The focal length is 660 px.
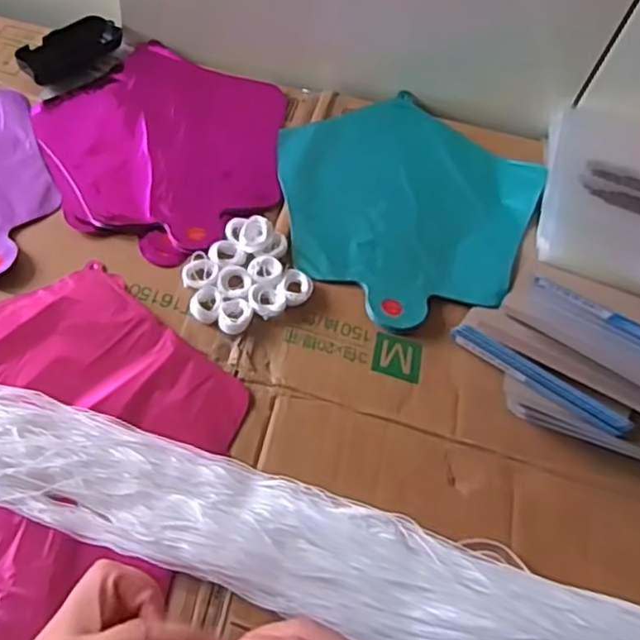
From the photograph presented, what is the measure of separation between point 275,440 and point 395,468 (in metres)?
0.079

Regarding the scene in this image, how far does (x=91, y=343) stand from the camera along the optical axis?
1.519 ft

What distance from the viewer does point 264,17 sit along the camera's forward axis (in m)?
0.679

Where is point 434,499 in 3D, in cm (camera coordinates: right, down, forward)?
(6.6, 10.7, 46.6)

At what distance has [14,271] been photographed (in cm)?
48.5

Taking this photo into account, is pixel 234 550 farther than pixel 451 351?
No

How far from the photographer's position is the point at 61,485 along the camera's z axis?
1.324 ft

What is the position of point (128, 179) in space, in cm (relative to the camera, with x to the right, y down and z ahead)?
(-17.0, -12.5, 55.0)

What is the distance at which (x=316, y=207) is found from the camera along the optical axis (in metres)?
0.570

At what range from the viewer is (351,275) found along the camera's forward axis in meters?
0.535

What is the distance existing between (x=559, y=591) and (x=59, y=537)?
11.14 inches

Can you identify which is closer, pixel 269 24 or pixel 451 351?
pixel 451 351

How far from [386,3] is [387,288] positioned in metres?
0.339

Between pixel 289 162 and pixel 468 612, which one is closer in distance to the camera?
pixel 468 612

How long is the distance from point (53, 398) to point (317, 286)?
212 mm

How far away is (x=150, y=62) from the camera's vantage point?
654 mm

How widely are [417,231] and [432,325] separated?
0.300ft

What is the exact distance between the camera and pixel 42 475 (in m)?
0.401

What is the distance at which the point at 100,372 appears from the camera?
1.498 ft

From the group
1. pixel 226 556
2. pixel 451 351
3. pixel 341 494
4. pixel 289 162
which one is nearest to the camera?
pixel 226 556

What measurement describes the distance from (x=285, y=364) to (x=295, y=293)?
5.7 centimetres

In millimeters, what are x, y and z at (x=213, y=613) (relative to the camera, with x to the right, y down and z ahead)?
(-66, 164, 410)

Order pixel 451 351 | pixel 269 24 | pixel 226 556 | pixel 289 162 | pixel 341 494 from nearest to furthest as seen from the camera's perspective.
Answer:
pixel 226 556, pixel 341 494, pixel 451 351, pixel 289 162, pixel 269 24
